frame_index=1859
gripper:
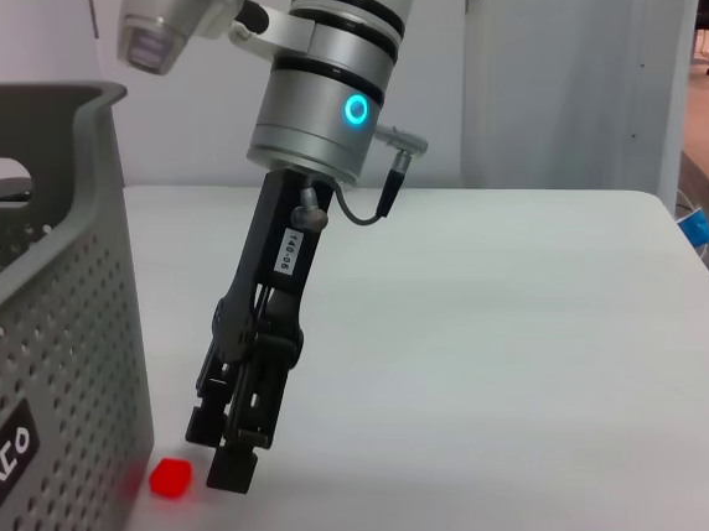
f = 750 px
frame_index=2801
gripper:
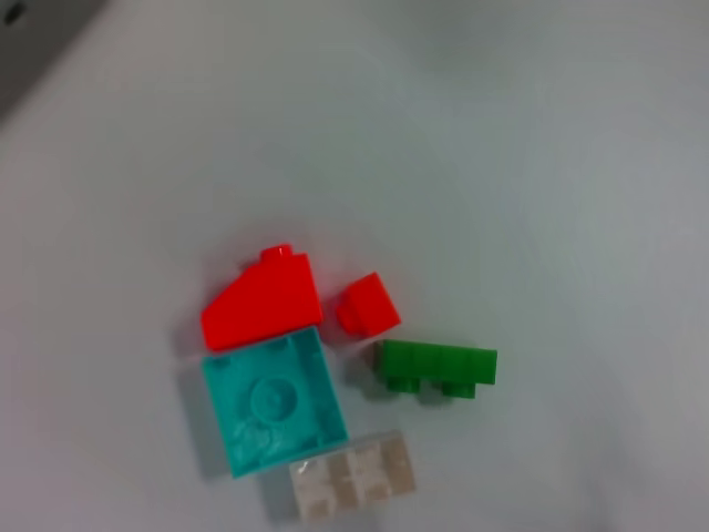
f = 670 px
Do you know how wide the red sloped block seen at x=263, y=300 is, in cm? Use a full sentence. The width of the red sloped block seen at x=263, y=300 is 2.0 cm.
